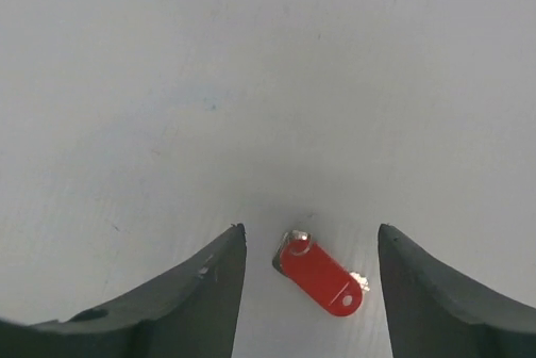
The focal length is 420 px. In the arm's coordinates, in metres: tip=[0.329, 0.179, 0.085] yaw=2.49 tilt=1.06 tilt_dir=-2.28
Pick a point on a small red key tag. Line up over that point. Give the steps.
Small red key tag: at (300, 260)
Where the gripper would land: (300, 242)
Gap right in the image ≈ 0.000 m
Gap up in the image ≈ -0.009 m
Image right, in the arm's axes = (cos(yaw), sin(yaw)) = (cos(2.49), sin(2.49)) = (-0.795, 0.606)
Image up, in the arm's axes = (-sin(yaw), cos(yaw)) = (-0.606, -0.795)
Move = gap right · image right + gap up · image up = 0.000 · (-0.795, 0.606) + (-0.009) · (-0.606, -0.795) = (0.005, 0.007) m
New position = tip + move = (0.329, 0.179) + (0.005, 0.007) = (0.334, 0.186) m
Distance to move = √(0.005² + 0.007²) = 0.009 m
Already lined up (within 0.02 m)? 0.009 < 0.02, so yes
